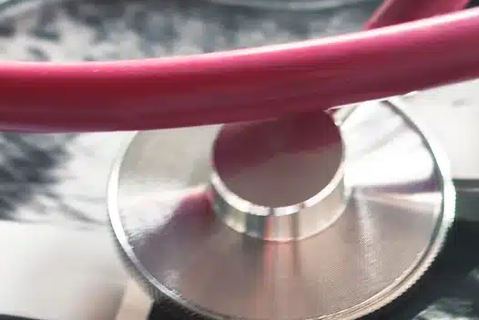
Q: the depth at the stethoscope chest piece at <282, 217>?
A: 25.1 centimeters
